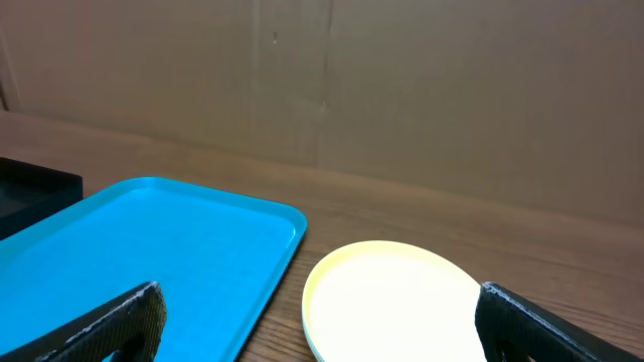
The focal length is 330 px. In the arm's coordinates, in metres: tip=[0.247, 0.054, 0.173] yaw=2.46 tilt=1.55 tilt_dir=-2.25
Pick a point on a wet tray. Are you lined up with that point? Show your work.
Wet tray: pixel (202, 239)
Going straight down, the gripper lands: below the image
Error right in the image ≈ -0.133 m
Error up in the image ≈ 0.266 m
Image right, in the arm's axes = (cos(yaw), sin(yaw)) = (cos(2.46), sin(2.46)) = (-0.777, 0.630)
Image up, in the arm's axes = (-sin(yaw), cos(yaw)) = (-0.630, -0.777)
Move = error right × image right + error up × image up = -0.133 × (-0.777, 0.630) + 0.266 × (-0.630, -0.777) = (-0.064, -0.290) m
New position = tip + move = (0.247, 0.054) + (-0.064, -0.290) = (0.183, -0.236) m
Length of the move = √((-0.064)² + (-0.290)²) = 0.297 m
Lined up (within 0.02 m)? 0.297 ≥ 0.02, so no
